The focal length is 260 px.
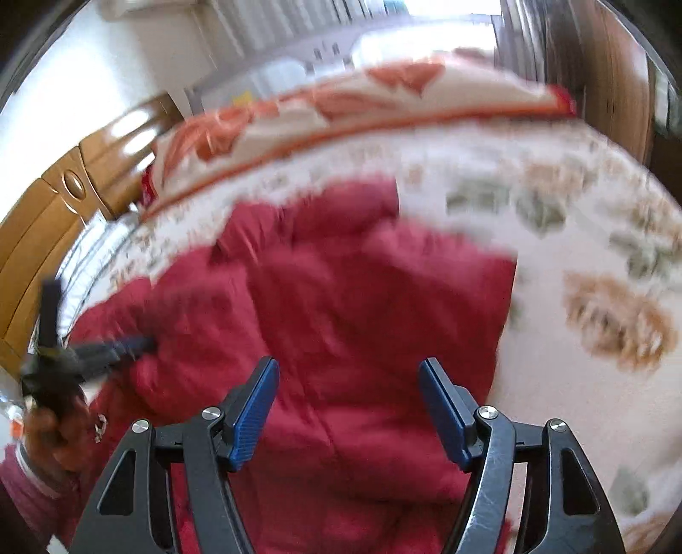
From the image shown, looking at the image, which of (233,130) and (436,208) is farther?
(233,130)

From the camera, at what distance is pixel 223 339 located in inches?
7.12

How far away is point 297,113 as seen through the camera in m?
0.610

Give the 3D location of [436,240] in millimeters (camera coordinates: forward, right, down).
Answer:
(224, 81, -48)

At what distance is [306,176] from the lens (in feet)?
1.568

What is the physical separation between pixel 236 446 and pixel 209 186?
788mm

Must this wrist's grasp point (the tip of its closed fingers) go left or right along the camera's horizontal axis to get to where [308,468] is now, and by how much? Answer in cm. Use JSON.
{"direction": "left", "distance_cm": 2.1}

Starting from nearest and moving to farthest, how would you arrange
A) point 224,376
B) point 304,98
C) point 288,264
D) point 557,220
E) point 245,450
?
point 245,450
point 224,376
point 288,264
point 557,220
point 304,98

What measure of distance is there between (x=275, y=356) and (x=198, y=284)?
109mm

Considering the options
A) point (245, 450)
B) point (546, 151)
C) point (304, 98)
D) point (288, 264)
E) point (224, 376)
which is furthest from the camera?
point (304, 98)

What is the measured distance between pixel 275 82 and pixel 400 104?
0.904m

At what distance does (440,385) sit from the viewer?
9.0cm

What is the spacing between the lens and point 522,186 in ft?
0.969

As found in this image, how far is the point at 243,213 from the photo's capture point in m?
0.332

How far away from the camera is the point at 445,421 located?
79mm

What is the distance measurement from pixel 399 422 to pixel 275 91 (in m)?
1.504

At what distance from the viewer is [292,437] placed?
0.125m

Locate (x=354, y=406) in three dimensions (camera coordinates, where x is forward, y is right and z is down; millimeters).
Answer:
(143, 5, 66)

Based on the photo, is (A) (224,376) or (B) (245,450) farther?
(A) (224,376)

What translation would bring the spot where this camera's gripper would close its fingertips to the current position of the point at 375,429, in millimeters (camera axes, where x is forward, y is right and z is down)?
(-4, 14, 36)

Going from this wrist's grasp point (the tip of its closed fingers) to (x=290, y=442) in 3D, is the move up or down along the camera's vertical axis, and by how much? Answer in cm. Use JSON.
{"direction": "down", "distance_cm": 4.5}

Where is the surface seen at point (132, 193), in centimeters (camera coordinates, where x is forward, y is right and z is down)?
(88.6, -103.6, -48.3)

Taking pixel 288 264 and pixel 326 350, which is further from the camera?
pixel 288 264

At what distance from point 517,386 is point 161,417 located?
29.0cm

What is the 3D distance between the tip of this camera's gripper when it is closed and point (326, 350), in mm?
42

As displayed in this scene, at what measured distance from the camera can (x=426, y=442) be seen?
117mm

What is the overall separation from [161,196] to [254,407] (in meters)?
0.949
